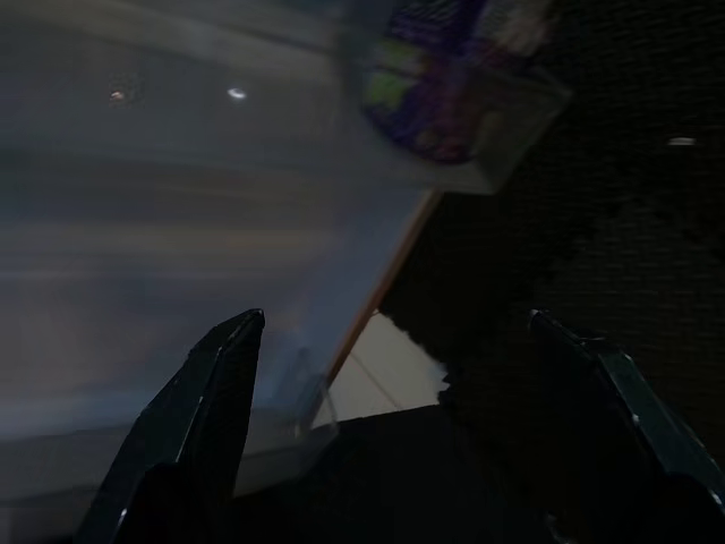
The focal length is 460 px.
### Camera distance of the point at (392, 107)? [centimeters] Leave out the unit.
21.6

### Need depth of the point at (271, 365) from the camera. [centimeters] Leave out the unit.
45.6

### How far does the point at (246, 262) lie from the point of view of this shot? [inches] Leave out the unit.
14.0

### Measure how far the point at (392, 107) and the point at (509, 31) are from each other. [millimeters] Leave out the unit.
61

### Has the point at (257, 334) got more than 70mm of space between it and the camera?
Yes.

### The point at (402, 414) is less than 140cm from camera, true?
Yes.

